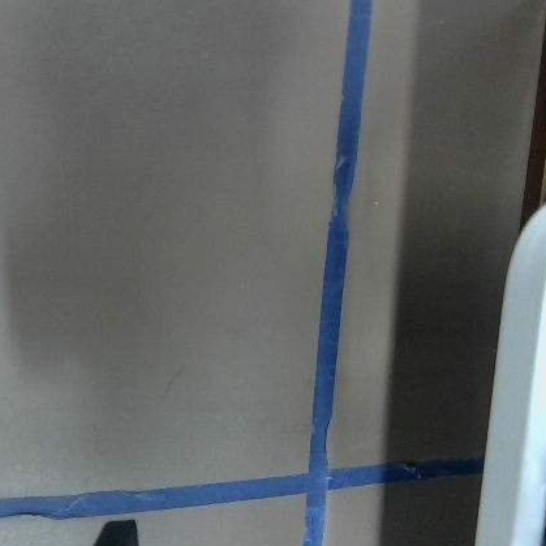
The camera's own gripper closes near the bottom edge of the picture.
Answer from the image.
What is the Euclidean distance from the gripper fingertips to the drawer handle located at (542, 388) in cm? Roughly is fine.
Around 7 centimetres.
